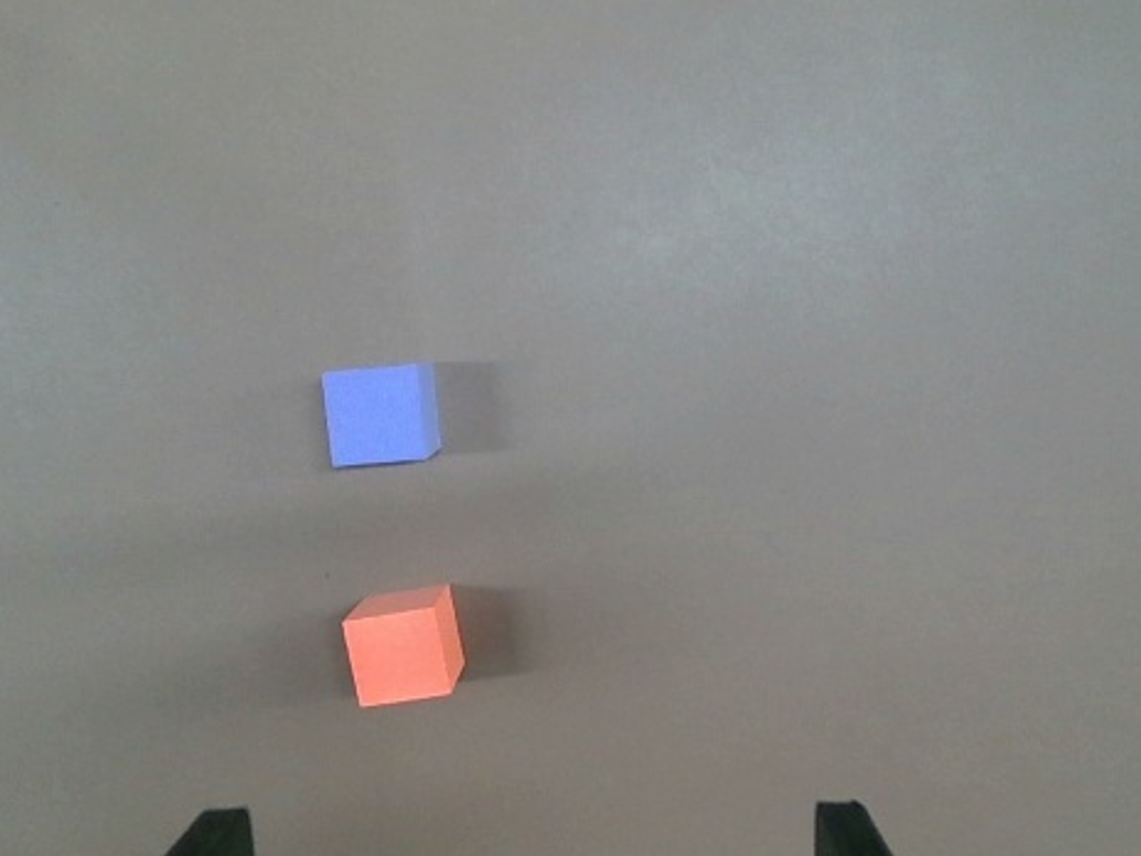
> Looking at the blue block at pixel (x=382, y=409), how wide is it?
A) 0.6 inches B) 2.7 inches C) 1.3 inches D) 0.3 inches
B) 2.7 inches
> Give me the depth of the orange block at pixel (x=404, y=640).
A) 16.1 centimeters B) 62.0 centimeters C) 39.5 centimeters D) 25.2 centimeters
B) 62.0 centimeters
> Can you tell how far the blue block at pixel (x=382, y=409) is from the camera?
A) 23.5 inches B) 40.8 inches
A) 23.5 inches
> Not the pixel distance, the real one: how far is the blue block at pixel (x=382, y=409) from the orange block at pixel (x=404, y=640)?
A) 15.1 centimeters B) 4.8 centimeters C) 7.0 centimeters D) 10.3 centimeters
A) 15.1 centimeters
